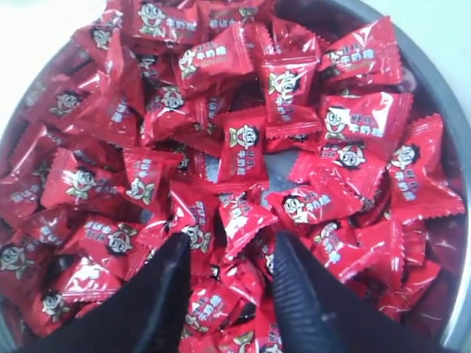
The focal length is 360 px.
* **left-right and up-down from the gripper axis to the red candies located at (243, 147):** right: 0.6 cm / up: 1.3 cm
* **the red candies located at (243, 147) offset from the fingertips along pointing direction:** 7.7 cm
